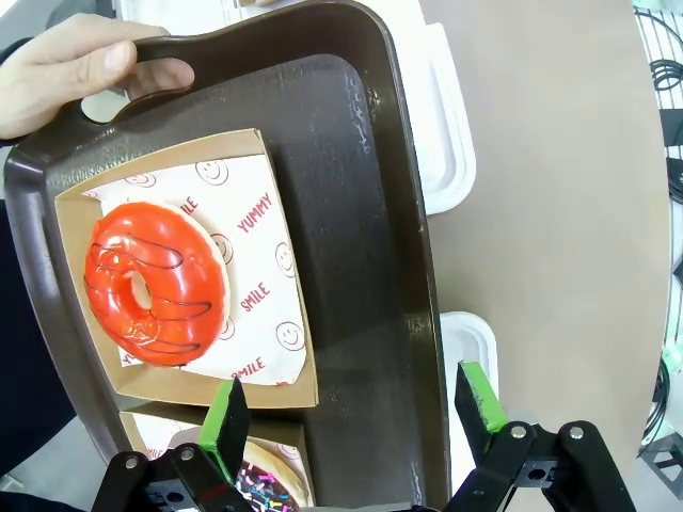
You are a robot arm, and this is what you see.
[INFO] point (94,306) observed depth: 0.18 m.
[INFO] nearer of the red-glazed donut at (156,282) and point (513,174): The red-glazed donut at (156,282).
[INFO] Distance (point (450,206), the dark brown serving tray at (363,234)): 0.19 m.
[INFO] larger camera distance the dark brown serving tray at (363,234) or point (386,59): The dark brown serving tray at (363,234).
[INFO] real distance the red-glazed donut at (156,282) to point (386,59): 0.14 m.
